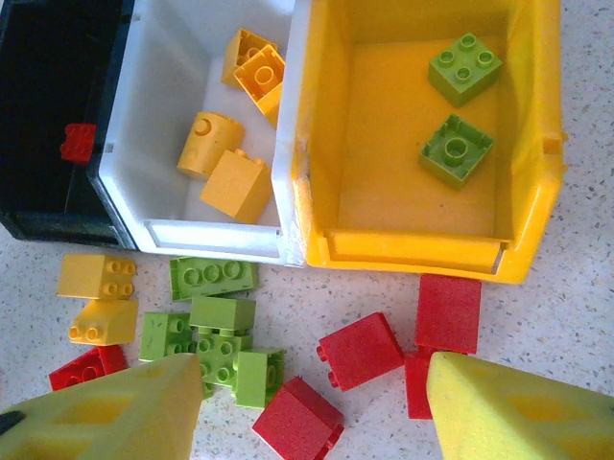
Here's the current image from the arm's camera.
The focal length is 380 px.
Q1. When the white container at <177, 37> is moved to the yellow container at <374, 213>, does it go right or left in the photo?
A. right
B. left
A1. A

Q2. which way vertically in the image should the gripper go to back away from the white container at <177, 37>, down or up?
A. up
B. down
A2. B

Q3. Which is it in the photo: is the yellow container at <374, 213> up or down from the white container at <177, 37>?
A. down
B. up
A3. A

